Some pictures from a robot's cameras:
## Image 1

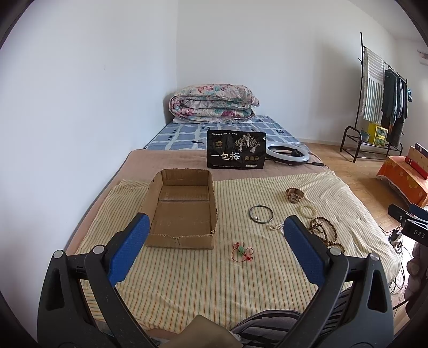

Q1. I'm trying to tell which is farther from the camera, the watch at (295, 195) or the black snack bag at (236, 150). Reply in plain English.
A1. Out of the watch at (295, 195) and the black snack bag at (236, 150), the one further from the camera is the black snack bag.

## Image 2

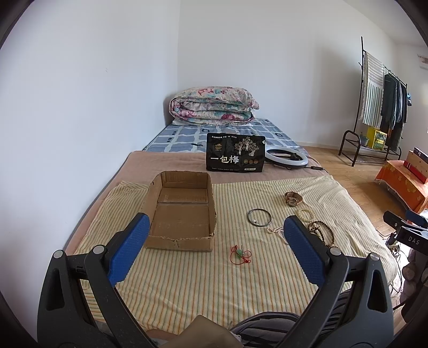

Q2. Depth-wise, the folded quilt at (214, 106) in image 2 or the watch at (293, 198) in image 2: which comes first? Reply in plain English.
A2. The folded quilt at (214, 106) in image 2 and the watch at (293, 198) in image 2 differ in depth, and the closer of them is the watch.

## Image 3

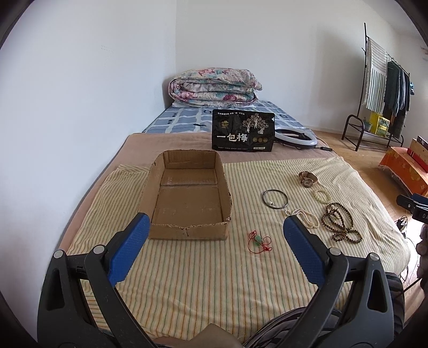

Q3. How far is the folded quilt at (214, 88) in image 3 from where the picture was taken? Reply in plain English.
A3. The depth of the folded quilt at (214, 88) in image 3 is 1202 millimetres.

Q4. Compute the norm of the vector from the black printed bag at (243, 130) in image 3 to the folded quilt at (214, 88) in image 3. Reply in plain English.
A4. The straight-line distance between the black printed bag at (243, 130) in image 3 and the folded quilt at (214, 88) in image 3 is 798 millimetres.

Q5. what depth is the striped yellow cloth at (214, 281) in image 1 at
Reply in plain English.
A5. The striped yellow cloth at (214, 281) in image 1 has a depth from the camera of 275 millimetres.

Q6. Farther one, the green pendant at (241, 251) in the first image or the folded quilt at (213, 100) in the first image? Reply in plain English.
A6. As for the green pendant at (241, 251) in the first image and the folded quilt at (213, 100) in the first image, the farther away is the folded quilt.

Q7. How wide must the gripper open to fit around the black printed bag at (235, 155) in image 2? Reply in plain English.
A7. Width-wise, the black printed bag at (235, 155) in image 2 comes in at 152 millimetres.

